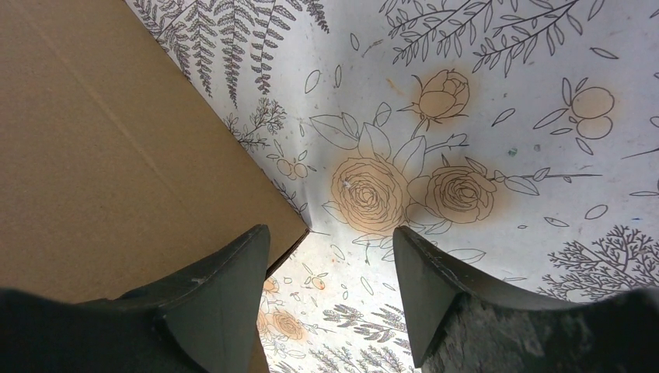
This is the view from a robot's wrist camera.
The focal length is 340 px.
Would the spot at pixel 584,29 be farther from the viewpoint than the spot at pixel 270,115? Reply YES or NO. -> NO
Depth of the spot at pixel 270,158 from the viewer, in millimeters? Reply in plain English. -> It's roughly 179 mm from the lens.
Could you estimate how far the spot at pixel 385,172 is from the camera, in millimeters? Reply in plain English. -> Somewhere near 148 mm.
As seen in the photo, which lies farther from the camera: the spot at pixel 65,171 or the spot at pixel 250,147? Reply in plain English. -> the spot at pixel 250,147
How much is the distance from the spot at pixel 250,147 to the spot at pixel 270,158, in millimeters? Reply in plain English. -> It's about 14 mm.
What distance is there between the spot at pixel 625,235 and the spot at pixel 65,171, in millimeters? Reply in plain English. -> Close to 195 mm.
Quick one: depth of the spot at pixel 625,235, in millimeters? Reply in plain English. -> It's 111 mm away.
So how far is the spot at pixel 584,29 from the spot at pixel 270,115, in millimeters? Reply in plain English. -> 125 mm
